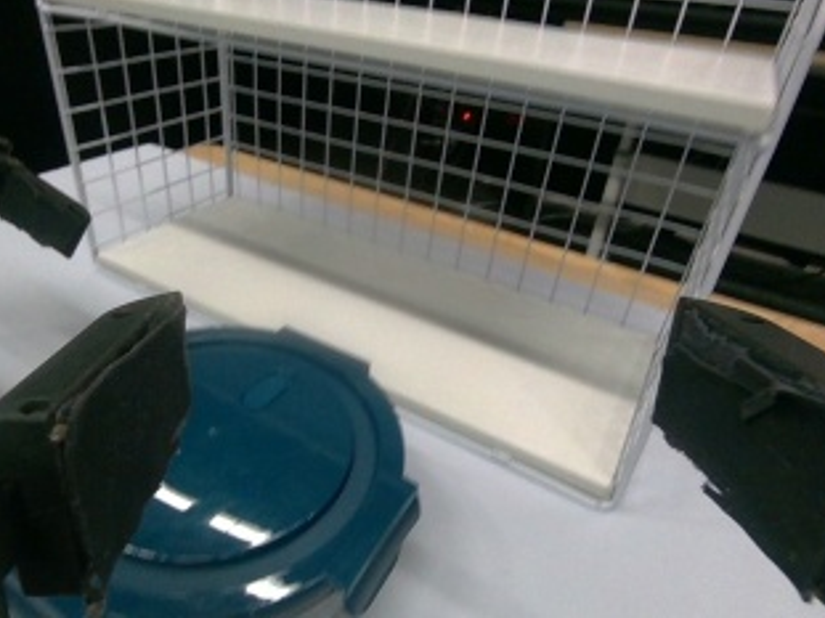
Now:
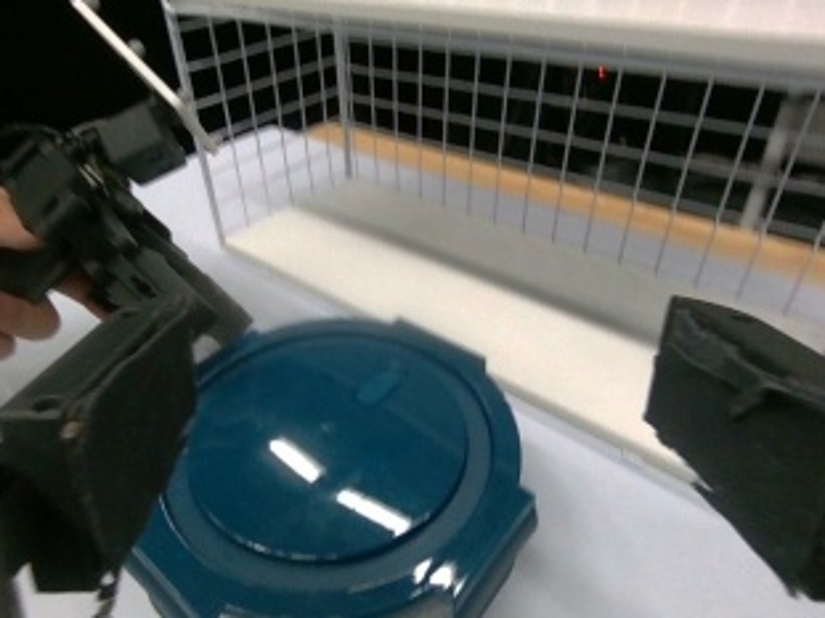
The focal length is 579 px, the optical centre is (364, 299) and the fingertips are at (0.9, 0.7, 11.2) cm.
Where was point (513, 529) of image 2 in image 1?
[398, 517]
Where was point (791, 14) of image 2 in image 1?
[622, 65]
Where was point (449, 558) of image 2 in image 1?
[337, 550]
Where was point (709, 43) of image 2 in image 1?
[560, 80]
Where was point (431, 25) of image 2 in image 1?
[315, 46]
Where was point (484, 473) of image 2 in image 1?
[369, 469]
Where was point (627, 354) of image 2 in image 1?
[496, 363]
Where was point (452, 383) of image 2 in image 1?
[338, 387]
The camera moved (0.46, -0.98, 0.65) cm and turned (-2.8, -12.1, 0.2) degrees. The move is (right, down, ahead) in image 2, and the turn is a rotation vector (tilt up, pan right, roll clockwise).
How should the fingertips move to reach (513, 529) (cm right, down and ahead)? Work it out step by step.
Same point in image 1: (398, 517)
Lens distortion: small
Without the rotation = (398, 517) rotated by (2.8, 12.1, -0.2) degrees = (523, 492)
Disparity in y = 492 − 529 = -37 px
Pixels from centre = 492 − 299 = 193 px
Depth = (focal length × move down − pixels from centre × move ahead) / disparity = (579 × (-0.98) − 193 × 0.65) / (-37) = (-567.42 − 125.45) / (-37) = -692.87 / (-37) = 18.7 cm
Right of the camera = (x − centre x) × depth / focal length = (513 − 364) × 18.7 / 579 = 4.8 cm
Down from the camera = (y − centre y) × depth / focal length = (529 − 299) × 18.7 / 579 = 7.4 cm
Offset = (right, down, depth) − fingertips = (4.8, 7.4, 18.7) − (0.9, 0.7, 11.2) = (3.9, 6.7, 7.5) cm
Would closing now pinch that exact spot? no
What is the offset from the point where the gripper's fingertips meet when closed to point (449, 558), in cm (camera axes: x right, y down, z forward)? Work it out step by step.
Same point in image 1: (337, 550)
Lens distortion: small
Without the rotation = (337, 550) rotated by (2.8, 12.1, -0.2) degrees = (460, 520)
Disparity in y = 520 − 558 = -38 px
Pixels from centre = 520 − 299 = 221 px
Depth = (focal length × move down − pixels from centre × move ahead) / disparity = (579 × (-0.98) − 221 × 0.65) / (-38) = (-567.42 − 143.65) / (-38) = -711.07 / (-38) = 18.7 cm
Right of the camera = (x − centre x) × depth / focal length = (449 − 364) × 18.7 / 579 = 2.7 cm
Down from the camera = (y − centre y) × depth / focal length = (558 − 299) × 18.7 / 579 = 8.4 cm
Offset = (right, down, depth) − fingertips = (2.7, 8.4, 18.7) − (0.9, 0.7, 11.2) = (1.8, 7.7, 7.5) cm
Would closing now pinch that exact spot? no
